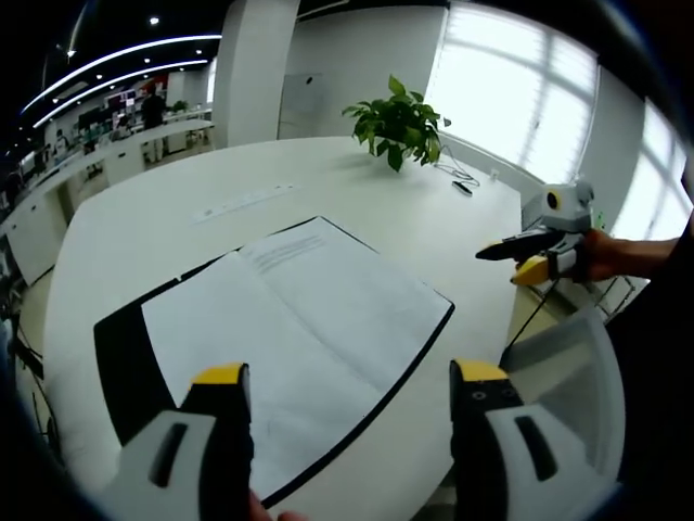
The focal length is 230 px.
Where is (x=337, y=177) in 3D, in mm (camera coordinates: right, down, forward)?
(-37, -263, 690)

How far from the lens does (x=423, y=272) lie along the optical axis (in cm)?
39.2

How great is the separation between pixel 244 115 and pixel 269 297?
280.9cm

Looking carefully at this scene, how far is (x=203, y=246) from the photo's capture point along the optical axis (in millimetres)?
344

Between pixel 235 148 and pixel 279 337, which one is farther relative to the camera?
pixel 235 148

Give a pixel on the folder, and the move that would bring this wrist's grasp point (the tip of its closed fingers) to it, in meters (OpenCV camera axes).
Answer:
(292, 315), offset (-0.075, 0.009, 0.156)

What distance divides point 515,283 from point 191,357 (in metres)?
0.366

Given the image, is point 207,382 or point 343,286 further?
point 343,286

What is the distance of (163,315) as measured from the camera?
22.6 centimetres

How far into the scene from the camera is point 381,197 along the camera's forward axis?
2.044 ft

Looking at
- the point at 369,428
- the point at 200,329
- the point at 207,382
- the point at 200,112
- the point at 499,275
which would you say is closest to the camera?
the point at 207,382

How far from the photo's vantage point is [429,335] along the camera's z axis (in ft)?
0.900

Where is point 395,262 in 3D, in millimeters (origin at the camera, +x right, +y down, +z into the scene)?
(82, 3, 402)

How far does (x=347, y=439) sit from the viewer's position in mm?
173

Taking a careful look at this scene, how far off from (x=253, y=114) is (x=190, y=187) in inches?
95.60

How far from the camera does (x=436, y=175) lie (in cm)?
99.2

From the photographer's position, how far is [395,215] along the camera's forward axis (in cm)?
54.7

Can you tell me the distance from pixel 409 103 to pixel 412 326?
0.793 m
